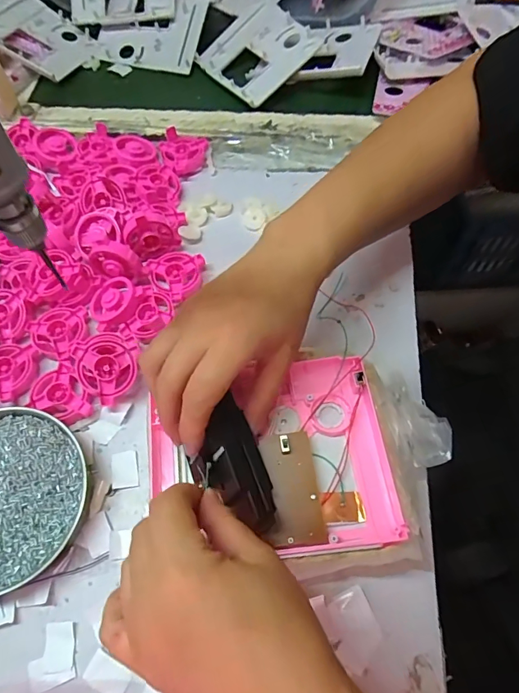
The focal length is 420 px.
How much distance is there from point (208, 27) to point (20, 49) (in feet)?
0.82

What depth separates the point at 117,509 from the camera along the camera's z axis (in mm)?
304

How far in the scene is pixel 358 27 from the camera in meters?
0.58

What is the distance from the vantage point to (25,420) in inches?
12.68

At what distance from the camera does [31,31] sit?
600 millimetres

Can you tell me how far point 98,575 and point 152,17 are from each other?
673 mm

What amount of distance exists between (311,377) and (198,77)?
1.486 feet

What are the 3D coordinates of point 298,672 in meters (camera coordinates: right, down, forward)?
(0.015, 0.131, 0.155)

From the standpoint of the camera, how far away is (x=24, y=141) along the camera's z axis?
1.644 ft

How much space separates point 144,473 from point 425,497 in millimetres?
217

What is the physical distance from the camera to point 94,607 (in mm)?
270

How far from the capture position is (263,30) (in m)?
0.58

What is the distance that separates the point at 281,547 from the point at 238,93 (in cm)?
51.3

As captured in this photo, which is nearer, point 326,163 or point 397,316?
point 397,316

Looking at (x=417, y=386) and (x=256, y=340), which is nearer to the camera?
(x=256, y=340)

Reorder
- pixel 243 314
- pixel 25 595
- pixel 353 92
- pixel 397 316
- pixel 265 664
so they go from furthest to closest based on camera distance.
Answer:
pixel 353 92 > pixel 397 316 > pixel 25 595 > pixel 243 314 > pixel 265 664

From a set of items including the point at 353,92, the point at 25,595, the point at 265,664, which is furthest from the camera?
the point at 353,92

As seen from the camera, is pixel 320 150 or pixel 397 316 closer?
pixel 397 316

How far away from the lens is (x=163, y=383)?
0.848 ft

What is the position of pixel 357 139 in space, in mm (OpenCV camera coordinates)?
(104, -221, 499)

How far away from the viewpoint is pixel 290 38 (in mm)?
557

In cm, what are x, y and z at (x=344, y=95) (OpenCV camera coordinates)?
(9.9, -29.7, 55.5)

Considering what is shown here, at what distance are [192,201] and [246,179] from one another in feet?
0.23
